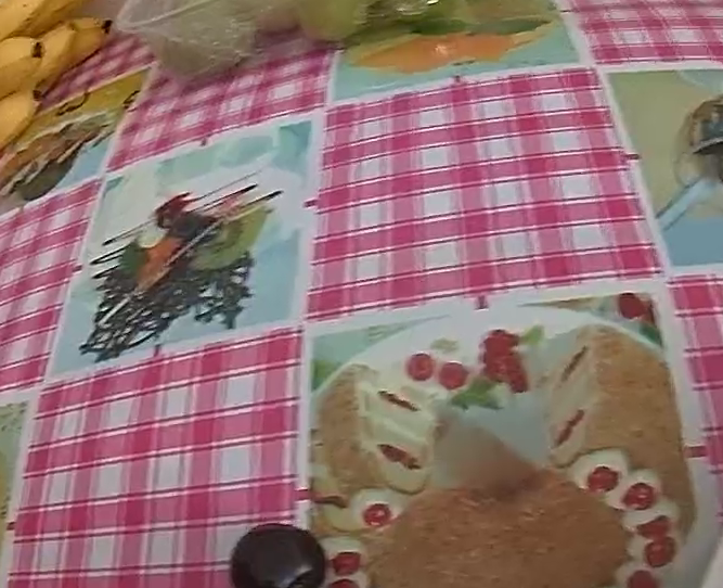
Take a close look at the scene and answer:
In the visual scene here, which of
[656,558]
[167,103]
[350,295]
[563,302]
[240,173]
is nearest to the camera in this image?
[656,558]

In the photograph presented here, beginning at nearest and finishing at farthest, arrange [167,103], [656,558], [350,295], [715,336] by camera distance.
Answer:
[656,558]
[715,336]
[350,295]
[167,103]

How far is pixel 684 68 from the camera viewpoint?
263 millimetres

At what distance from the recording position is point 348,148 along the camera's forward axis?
28.2 centimetres

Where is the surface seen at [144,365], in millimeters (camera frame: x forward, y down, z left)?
(243, 23, 82)

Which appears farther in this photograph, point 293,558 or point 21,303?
point 21,303

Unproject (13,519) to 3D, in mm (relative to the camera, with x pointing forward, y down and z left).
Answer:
(222, 77, 138)

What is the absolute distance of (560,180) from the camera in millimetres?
239

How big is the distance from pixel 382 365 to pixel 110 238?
162 mm

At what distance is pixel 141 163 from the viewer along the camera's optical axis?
325 mm

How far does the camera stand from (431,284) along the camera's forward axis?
225 millimetres

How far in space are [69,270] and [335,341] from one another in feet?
0.503

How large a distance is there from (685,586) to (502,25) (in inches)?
10.75

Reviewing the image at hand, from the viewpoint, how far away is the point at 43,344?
0.273m

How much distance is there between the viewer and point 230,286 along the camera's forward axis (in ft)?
0.833

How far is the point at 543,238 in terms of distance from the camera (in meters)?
0.225

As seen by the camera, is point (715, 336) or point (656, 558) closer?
point (656, 558)

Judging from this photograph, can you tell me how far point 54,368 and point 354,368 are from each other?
13.7cm

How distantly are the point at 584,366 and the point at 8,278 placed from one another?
0.281 meters

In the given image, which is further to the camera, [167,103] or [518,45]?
[167,103]

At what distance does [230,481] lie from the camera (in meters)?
0.202

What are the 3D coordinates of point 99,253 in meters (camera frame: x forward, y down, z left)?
(0.296, -0.025, 0.122)

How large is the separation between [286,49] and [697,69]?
20.5 centimetres
